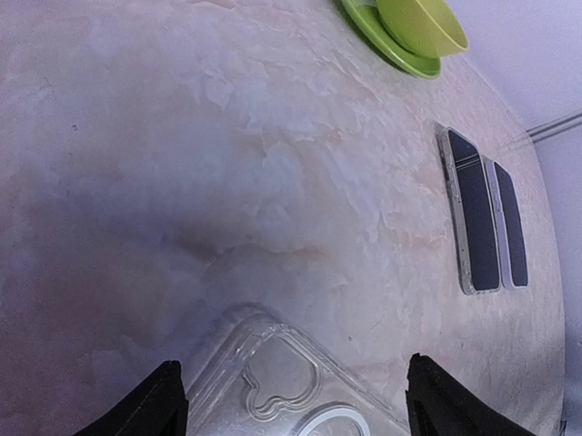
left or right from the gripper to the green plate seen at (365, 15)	Right
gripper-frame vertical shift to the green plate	0.143 m up
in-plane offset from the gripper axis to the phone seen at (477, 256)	0.156 m right; 0.047 m down
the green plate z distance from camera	0.243 m
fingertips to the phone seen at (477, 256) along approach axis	0.138 m
